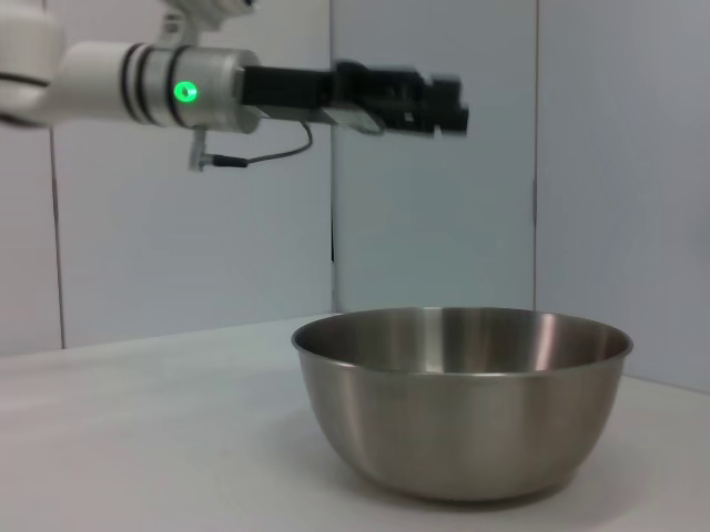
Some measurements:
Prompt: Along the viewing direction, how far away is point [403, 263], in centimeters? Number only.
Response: 91.5

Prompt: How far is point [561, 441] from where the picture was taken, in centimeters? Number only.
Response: 38.0

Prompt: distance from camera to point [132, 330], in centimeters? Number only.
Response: 87.3

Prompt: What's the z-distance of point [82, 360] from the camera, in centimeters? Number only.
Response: 76.7

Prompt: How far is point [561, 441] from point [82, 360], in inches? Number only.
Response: 22.8

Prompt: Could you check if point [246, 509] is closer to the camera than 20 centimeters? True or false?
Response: false

